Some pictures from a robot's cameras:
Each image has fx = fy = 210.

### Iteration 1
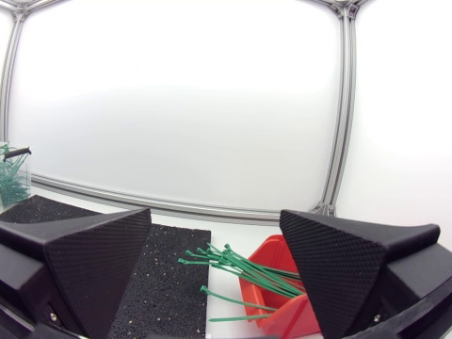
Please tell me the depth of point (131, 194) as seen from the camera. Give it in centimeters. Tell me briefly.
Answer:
64.0cm from the camera.
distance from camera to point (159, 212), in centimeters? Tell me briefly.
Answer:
Approximately 62.1cm.
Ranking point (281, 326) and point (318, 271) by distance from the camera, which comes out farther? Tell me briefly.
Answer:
Point (281, 326), by depth.
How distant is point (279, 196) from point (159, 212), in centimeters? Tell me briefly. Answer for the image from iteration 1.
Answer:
I'd say 37.7cm.

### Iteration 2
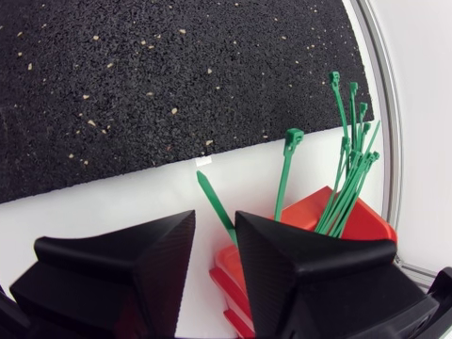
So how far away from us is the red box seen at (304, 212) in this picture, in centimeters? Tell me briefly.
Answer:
The red box seen at (304, 212) sits about 16.7cm away.
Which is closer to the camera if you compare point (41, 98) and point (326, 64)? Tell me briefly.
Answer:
It's point (41, 98).

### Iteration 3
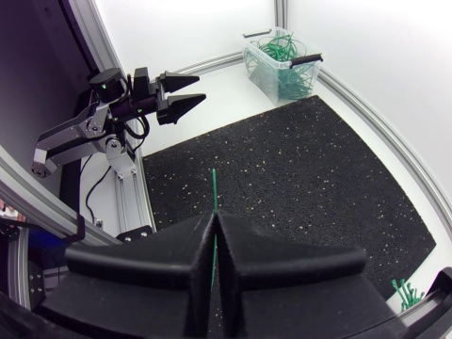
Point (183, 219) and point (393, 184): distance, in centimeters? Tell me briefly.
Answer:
About 53.3cm, straight-line.

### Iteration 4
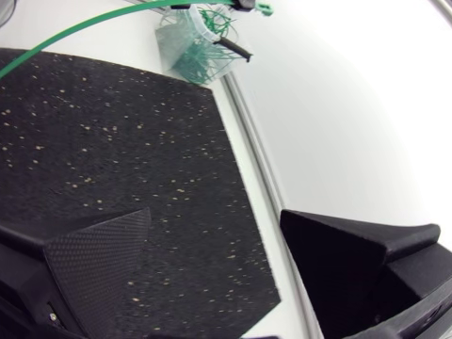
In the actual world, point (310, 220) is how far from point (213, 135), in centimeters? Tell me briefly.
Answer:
45.0cm or so.
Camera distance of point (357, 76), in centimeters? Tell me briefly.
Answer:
Depth: 43.4cm.
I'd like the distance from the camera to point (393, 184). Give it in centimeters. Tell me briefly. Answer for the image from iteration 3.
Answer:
The camera is 43.1cm from point (393, 184).

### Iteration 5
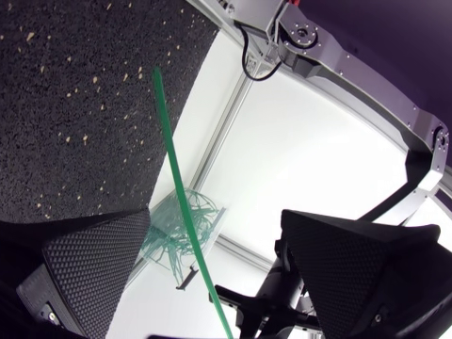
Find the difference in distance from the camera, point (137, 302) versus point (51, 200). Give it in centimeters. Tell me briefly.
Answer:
It's 37.2cm farther away.
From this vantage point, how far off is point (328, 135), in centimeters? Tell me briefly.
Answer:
I'd estimate 65.4cm.
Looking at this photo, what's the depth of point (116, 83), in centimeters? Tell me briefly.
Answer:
About 16.9cm from the camera.

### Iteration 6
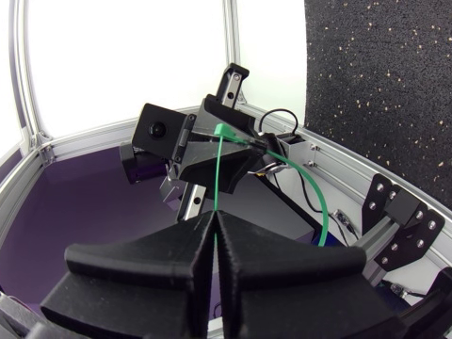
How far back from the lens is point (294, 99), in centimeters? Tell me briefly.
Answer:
Depth: 50.4cm.
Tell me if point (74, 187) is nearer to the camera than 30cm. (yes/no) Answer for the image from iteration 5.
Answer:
yes
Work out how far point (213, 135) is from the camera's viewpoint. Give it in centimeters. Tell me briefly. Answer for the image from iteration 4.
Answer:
Estimated at 51.0cm.
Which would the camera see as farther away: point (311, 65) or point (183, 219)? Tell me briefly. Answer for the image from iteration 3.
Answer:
That's point (311, 65).
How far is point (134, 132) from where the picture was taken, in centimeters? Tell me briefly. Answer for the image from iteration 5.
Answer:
Roughly 24.7cm from the viewpoint.
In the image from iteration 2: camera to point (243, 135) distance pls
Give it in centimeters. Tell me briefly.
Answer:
Estimated at 18.8cm.
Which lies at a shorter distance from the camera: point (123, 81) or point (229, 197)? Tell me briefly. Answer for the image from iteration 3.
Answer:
Pretty sure it's point (123, 81).
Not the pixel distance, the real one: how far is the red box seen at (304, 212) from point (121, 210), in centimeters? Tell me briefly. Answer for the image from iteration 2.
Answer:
They're about 15.1cm apart.
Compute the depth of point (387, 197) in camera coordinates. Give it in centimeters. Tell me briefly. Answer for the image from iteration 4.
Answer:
About 40.5cm.
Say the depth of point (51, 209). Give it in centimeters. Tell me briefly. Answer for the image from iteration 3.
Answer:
That's 16.4cm.
